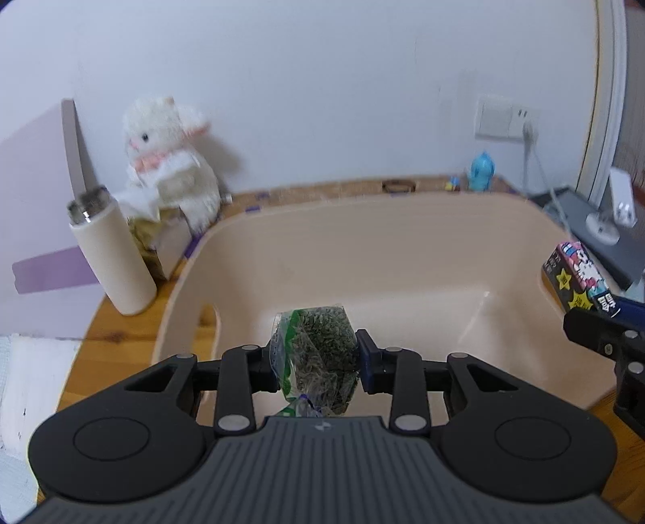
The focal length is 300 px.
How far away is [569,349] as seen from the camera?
7.03 inches

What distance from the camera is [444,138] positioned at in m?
0.515

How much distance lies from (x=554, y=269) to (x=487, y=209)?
0.129 m

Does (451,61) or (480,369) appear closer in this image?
(480,369)

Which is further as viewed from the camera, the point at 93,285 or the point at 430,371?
the point at 93,285

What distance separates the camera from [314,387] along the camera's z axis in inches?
4.23

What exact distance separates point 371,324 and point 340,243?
0.280 feet

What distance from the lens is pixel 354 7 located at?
0.354m

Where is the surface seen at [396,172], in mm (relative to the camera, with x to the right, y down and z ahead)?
(142, -176, 555)

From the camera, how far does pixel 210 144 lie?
1.590 ft

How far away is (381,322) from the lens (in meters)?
0.283

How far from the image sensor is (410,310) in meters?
0.291

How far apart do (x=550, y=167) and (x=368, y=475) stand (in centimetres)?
80.4

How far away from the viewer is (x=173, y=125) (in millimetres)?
370

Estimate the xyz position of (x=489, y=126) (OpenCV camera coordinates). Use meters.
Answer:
(0.338, -0.276, 0.496)

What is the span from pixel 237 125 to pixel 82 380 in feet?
1.492

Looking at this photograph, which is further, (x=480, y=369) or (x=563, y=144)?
(x=563, y=144)
